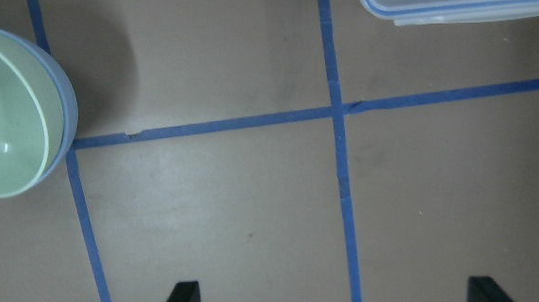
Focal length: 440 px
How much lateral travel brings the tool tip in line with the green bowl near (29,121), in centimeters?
Maybe 24.2 centimeters to the left.
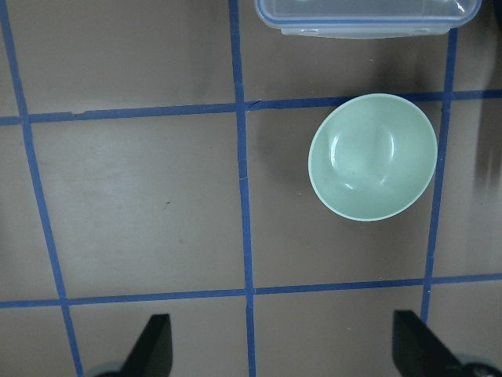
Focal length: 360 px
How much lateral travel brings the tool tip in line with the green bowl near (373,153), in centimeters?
Maybe 13.0 centimeters to the right.
